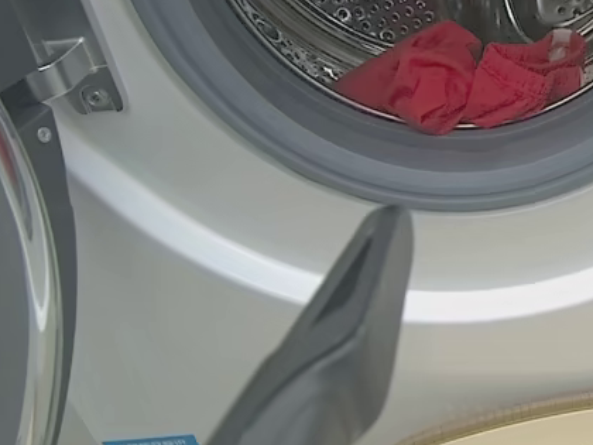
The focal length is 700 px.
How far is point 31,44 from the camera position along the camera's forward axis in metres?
0.351

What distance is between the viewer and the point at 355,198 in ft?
1.392

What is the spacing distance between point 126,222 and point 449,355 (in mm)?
205

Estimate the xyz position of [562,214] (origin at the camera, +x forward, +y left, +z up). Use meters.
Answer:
(0.402, -0.154, 0.000)

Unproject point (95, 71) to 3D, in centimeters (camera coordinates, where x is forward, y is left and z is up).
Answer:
(38.3, 9.5, 7.5)

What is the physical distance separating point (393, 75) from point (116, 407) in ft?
0.910

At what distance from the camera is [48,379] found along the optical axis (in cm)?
25.9

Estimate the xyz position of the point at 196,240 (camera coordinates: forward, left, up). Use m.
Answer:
(0.444, 0.053, -0.009)

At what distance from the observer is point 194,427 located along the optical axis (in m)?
0.534

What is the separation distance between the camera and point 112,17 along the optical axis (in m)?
0.371

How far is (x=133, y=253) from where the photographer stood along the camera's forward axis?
1.462ft

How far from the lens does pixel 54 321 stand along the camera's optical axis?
0.854ft

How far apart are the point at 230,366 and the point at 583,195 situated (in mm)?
244

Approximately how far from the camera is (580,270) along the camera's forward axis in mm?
420

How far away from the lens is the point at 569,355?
0.448 meters
